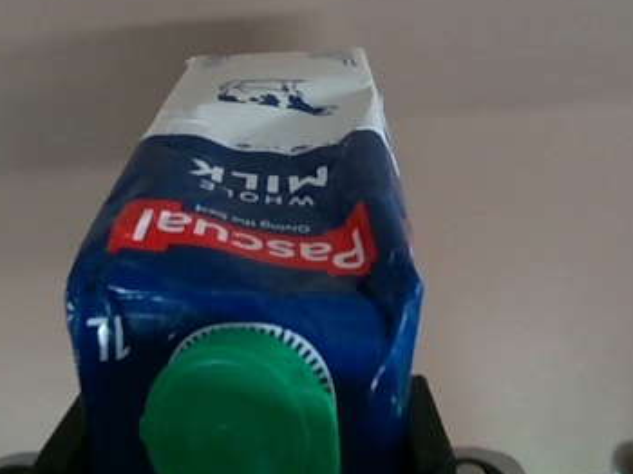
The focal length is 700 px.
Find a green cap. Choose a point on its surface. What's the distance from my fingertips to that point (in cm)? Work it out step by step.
Where the fingertips would meet: pixel (256, 404), depth ≈ 16.4 cm
Green cap: pixel (239, 426), depth ≈ 11.8 cm
Forward = object depth − fingertip depth = 11.8 − 16.4 = -4.6 cm
Right of the fingertips ≈ 0.0 cm
Down from the fingertips ≈ -1.3 cm
Straight-line distance = √(forward² + right² + down²) = √((-4.6)² + 0.0² + (-1.3)²) = 4.8 cm
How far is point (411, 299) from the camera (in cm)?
13.1
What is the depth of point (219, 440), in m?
0.119
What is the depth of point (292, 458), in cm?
11.8
